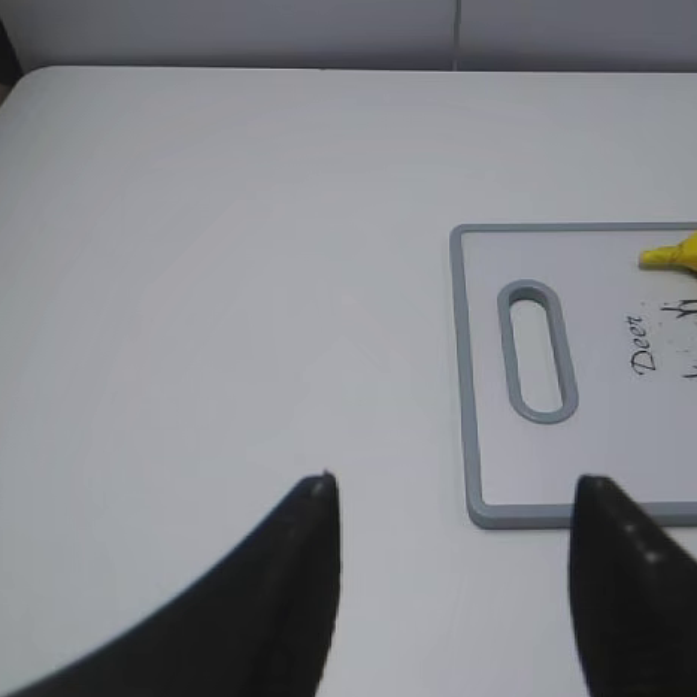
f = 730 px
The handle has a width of 0.041 meters.
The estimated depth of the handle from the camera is 0.486 meters.
